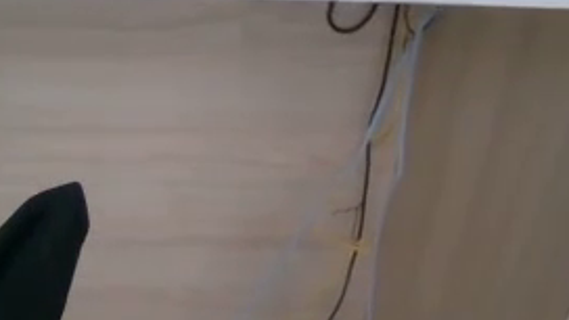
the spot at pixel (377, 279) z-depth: 104.9 centimeters.
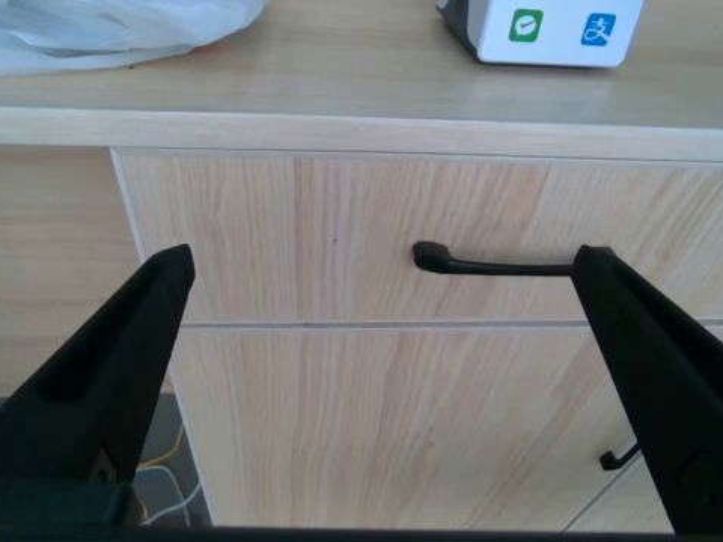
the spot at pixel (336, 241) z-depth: 28.3 centimeters.
